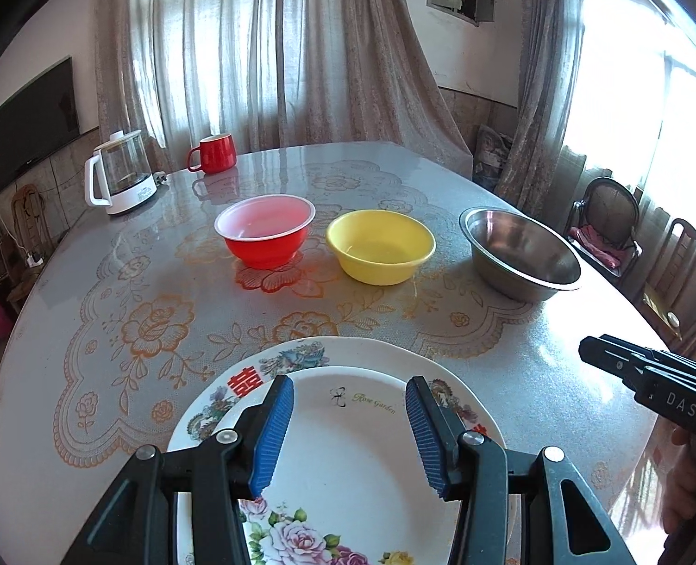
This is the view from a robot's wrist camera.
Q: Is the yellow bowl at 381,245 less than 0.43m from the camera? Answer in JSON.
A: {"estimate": true}
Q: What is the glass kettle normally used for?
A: It is used for boiling water or making tea.
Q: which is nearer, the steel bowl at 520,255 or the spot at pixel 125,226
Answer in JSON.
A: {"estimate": "steel bowl at 520,255"}
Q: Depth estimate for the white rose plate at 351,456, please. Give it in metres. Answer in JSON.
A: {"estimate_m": 0.159}
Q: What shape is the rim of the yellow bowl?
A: Round
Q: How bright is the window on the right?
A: Very bright and overexposed
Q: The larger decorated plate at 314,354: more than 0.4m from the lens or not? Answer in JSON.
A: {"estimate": false}
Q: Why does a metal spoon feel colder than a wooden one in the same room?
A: Metal conducts heat away from your hand faster than wood does.
